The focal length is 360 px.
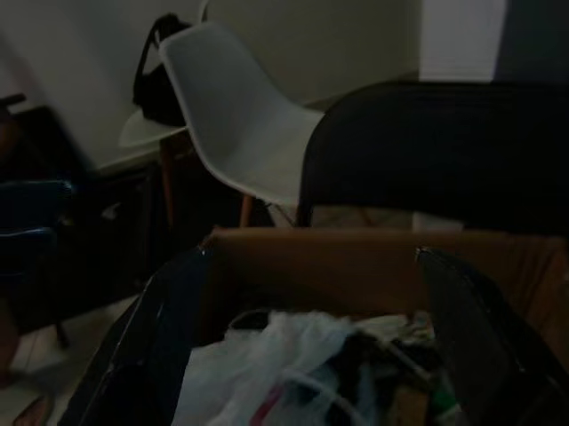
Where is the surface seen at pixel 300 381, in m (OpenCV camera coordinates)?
(0.013, 0.162, 0.336)

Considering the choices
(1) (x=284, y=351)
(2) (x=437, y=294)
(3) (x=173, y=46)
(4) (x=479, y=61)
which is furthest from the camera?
(3) (x=173, y=46)

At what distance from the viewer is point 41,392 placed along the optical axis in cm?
89.0

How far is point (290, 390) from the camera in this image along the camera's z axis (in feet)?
1.079

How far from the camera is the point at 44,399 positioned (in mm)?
885

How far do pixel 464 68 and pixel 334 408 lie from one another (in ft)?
1.464

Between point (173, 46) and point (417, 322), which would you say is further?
point (173, 46)

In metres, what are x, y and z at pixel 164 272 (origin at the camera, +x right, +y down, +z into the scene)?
(-0.030, 0.016, 0.088)

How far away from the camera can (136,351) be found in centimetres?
6.7

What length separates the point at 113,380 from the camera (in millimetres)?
63

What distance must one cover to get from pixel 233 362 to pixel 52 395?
88.1cm

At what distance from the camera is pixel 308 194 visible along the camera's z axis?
1.828ft

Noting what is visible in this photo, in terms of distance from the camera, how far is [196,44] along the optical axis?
0.938m

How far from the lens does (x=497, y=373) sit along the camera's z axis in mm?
70

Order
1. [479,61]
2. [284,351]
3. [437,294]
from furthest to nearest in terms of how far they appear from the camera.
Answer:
[479,61] → [284,351] → [437,294]

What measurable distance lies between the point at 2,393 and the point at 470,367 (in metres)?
1.160

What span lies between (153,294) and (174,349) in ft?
0.042

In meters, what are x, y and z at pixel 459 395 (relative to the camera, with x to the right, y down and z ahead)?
(0.039, 0.043, 0.081)

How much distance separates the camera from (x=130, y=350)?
0.067 m

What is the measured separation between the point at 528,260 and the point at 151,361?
493mm

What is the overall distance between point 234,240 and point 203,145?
1.502ft

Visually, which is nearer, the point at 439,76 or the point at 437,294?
the point at 437,294

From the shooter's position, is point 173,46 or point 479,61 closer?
point 479,61
